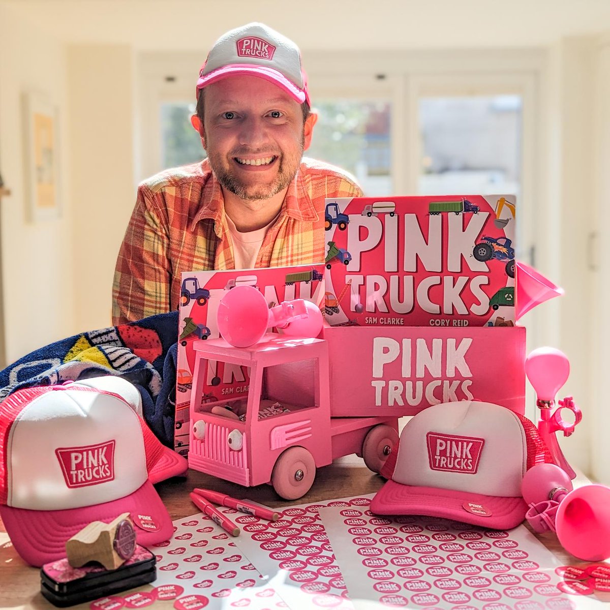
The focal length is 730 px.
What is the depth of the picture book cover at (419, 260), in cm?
106.6
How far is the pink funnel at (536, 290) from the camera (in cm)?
109.3
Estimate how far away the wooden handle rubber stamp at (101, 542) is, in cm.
73.0
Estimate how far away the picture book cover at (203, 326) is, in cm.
107.2
